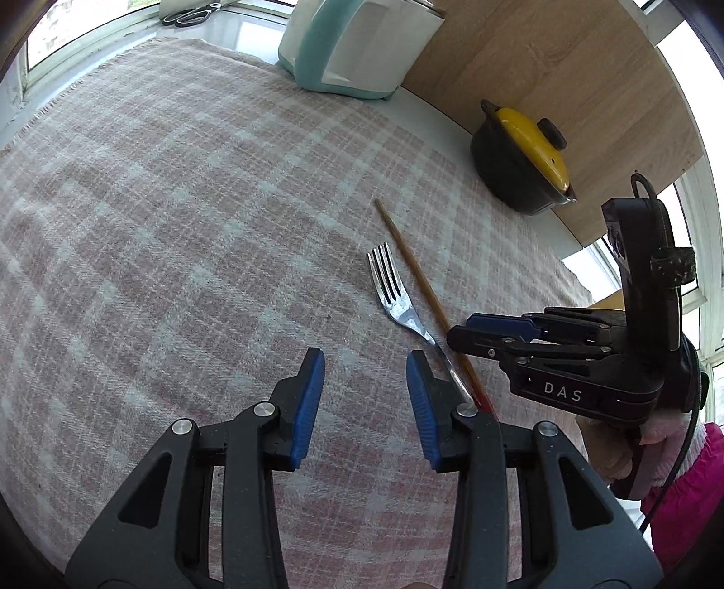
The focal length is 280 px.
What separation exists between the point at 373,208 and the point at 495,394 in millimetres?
182

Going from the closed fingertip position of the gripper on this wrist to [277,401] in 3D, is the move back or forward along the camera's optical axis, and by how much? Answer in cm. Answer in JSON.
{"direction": "back", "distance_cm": 4.7}

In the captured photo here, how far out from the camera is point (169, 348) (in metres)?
0.118

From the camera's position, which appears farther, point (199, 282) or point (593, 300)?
point (593, 300)

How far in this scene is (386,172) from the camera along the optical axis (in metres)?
0.241

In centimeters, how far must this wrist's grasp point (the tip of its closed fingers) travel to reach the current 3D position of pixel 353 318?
4.5

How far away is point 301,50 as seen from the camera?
0.182 m

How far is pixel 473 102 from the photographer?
0.349 m

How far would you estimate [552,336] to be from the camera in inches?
6.62

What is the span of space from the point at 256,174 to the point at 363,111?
0.167m

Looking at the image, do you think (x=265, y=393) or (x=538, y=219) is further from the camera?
(x=538, y=219)

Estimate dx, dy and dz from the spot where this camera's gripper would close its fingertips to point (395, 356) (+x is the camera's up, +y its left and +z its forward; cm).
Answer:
(-1.0, -2.1, 4.4)

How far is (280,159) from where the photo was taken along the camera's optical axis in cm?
19.6

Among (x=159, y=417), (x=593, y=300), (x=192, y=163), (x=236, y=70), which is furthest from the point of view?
(x=593, y=300)

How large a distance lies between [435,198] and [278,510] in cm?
28.0

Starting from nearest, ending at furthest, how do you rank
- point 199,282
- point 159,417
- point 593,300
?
point 159,417, point 199,282, point 593,300

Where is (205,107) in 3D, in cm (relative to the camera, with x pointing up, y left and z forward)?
(16.1, 14.2, 18.3)

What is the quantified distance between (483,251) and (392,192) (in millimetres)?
108

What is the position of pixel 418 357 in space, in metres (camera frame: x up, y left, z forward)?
(-0.029, -0.023, 0.112)

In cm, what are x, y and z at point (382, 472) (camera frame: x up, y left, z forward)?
(-11.1, -1.2, 14.0)

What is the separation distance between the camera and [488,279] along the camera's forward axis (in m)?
0.247

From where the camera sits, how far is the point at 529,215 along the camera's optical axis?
33.8cm

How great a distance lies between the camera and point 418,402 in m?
0.096

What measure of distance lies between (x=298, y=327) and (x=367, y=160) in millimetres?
165

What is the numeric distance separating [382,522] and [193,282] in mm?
181

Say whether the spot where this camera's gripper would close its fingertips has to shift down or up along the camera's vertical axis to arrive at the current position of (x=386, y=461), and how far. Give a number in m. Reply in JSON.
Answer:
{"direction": "down", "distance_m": 0.070}
